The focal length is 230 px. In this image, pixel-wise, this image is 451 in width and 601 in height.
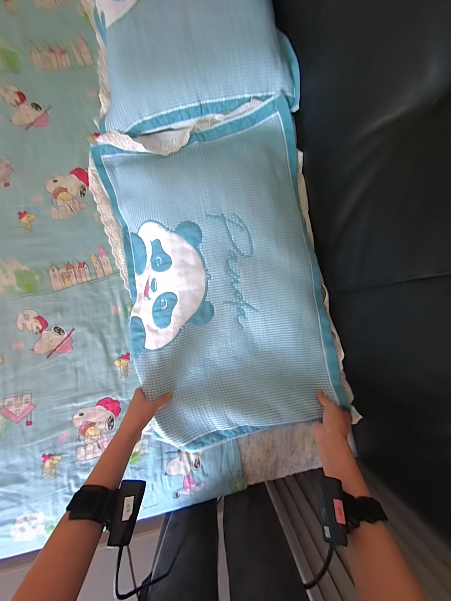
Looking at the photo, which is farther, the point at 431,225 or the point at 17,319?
the point at 17,319

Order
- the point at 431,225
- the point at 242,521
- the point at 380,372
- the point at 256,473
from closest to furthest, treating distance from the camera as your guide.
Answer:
the point at 431,225 < the point at 380,372 < the point at 242,521 < the point at 256,473

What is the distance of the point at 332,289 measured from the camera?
524mm

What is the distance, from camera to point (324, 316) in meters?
0.521

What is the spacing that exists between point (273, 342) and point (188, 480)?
0.391m

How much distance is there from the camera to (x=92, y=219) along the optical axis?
58.6 cm

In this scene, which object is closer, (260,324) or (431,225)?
(431,225)

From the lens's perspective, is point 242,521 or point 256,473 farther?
point 256,473

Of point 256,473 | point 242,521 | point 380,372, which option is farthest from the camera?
point 256,473

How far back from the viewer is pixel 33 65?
589mm

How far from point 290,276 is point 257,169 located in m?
0.247

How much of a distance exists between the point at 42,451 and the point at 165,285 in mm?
485

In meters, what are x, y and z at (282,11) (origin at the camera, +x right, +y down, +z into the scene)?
(0.123, -0.625, 0.490)

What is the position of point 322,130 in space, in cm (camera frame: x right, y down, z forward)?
(20.5, -35.8, 47.9)

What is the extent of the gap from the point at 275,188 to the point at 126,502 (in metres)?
0.621

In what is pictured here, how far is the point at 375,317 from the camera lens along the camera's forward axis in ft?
1.449

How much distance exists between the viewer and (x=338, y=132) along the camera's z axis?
440 millimetres

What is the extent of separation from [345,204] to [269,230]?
15.0cm

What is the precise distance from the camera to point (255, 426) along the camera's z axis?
50.0cm

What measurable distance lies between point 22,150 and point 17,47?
10.69 inches

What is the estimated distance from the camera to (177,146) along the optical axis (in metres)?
0.575

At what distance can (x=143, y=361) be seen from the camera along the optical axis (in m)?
0.507

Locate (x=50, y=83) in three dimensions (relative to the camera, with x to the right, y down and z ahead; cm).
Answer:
(-45.6, -56.4, 59.1)
